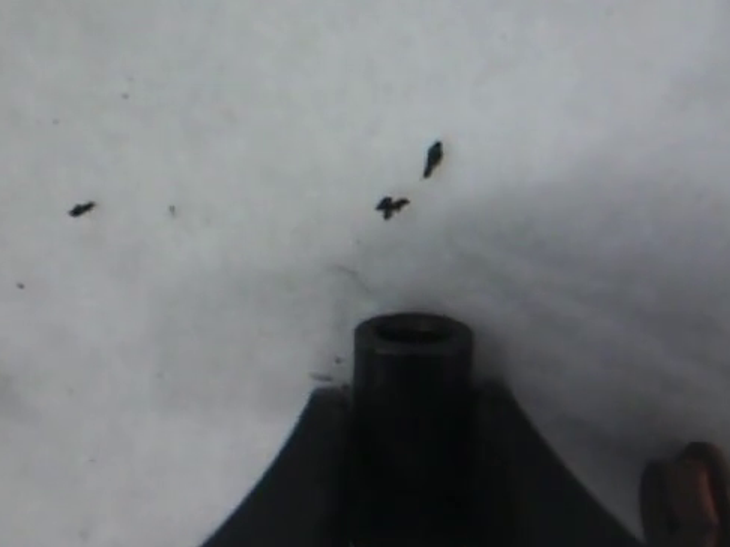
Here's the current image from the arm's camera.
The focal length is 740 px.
Measured from the camera, the black sleeve at pixel (410, 438) is 0.100 metres away.
The z-distance from the camera to the point at (376, 477) is 0.103 metres.
The picture puts the point at (676, 317) at a depth of 0.100 metres.
The point at (248, 190) lies at roughly 0.102 metres from the camera.
The distance from the camera to the point at (284, 307) is 0.107 metres.
Relative to the camera, the point at (337, 343) sits at a depth of 0.108 metres.
